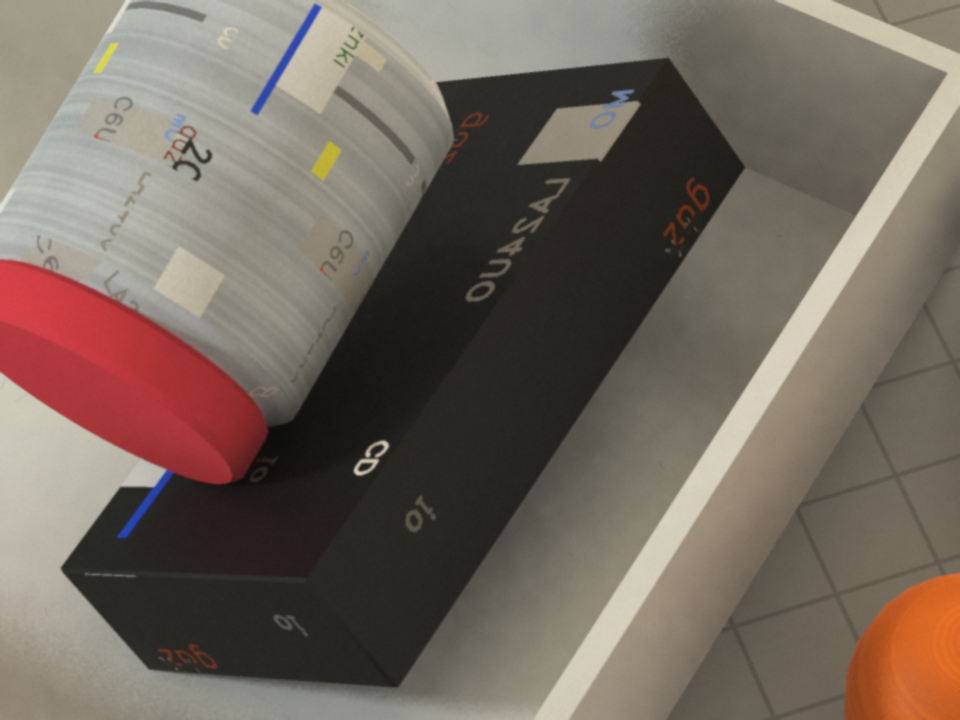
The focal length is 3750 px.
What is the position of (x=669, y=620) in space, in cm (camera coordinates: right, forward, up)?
(4.4, 86.4, -6.0)

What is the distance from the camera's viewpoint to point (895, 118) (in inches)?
37.08

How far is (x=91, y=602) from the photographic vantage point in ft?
2.941

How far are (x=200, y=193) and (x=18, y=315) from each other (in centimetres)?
4.9

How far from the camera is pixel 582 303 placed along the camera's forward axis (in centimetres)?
88.5

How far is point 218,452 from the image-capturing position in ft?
2.766

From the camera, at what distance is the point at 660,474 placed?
36.95 inches

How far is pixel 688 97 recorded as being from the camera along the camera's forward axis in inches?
35.86

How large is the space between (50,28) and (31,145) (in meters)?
0.040

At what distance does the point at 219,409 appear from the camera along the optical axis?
0.836 metres

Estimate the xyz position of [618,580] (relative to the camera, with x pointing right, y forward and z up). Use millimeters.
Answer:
(34, 921, -54)

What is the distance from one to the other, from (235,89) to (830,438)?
0.191m

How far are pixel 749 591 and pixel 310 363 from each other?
0.449ft

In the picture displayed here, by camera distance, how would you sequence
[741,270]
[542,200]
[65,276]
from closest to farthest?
[65,276], [542,200], [741,270]

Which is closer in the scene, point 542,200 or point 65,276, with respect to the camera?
point 65,276

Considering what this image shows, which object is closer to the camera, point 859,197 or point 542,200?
point 542,200

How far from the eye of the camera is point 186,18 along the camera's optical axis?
33.37 inches
